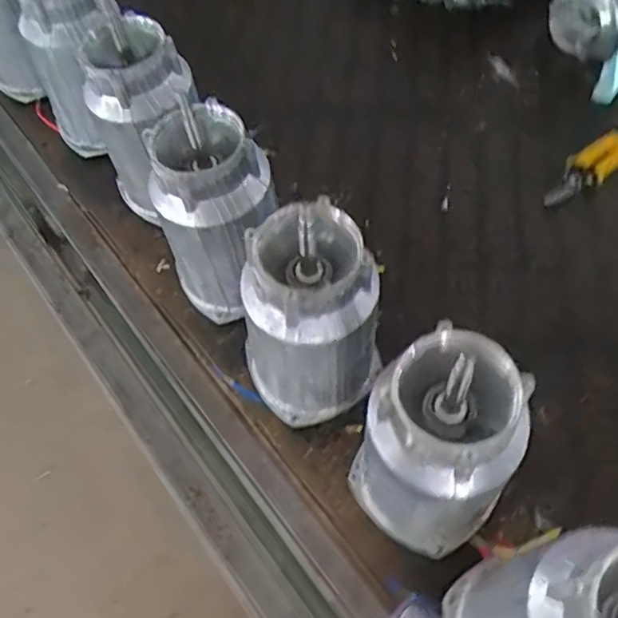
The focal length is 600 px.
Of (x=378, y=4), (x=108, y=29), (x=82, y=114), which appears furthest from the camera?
(x=378, y=4)

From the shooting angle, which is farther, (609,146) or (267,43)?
(267,43)

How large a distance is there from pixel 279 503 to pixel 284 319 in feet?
0.730

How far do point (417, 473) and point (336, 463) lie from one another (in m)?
0.188

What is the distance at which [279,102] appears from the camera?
901 mm

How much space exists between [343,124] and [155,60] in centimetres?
29.6

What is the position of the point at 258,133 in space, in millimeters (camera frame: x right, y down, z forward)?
(-72, -250, 856)

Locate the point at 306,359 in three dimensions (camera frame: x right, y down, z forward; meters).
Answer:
(-0.003, 0.046, 0.542)

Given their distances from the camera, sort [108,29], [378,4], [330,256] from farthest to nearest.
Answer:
[378,4] > [108,29] > [330,256]

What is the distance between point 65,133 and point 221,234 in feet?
1.333

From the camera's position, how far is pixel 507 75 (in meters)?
0.875

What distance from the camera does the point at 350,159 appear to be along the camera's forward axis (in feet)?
2.626

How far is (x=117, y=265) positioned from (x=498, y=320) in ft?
1.544

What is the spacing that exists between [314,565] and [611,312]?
1.401 feet

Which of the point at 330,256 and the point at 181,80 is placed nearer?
the point at 330,256

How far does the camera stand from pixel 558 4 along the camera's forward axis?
84.6 centimetres

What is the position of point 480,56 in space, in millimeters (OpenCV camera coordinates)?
(257, -380, 903)

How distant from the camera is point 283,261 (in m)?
0.505

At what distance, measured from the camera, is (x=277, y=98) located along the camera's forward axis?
90.9 cm

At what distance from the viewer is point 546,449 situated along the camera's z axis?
24.32 inches

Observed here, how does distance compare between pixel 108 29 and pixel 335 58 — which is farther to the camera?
pixel 335 58

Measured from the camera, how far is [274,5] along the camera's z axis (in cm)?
101.6

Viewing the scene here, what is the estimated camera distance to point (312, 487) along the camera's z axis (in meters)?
0.606
